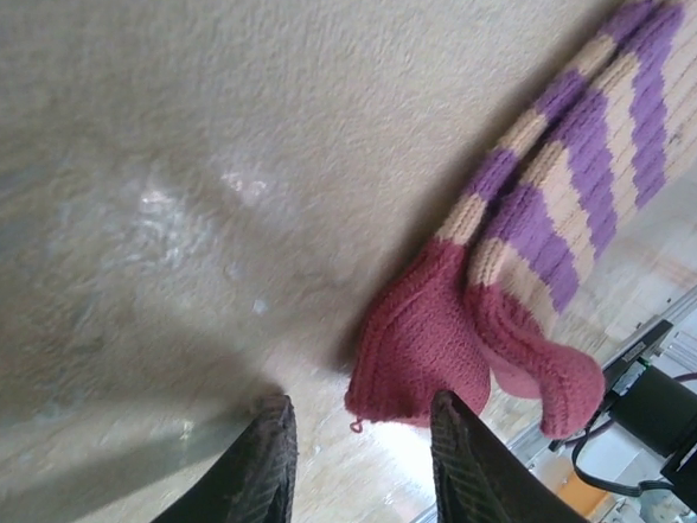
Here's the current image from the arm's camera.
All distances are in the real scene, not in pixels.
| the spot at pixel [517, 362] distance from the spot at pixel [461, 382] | 22 mm |
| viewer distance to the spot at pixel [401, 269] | 98 mm |
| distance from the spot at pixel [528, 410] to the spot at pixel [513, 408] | 38 mm |
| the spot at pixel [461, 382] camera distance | 111 mm |
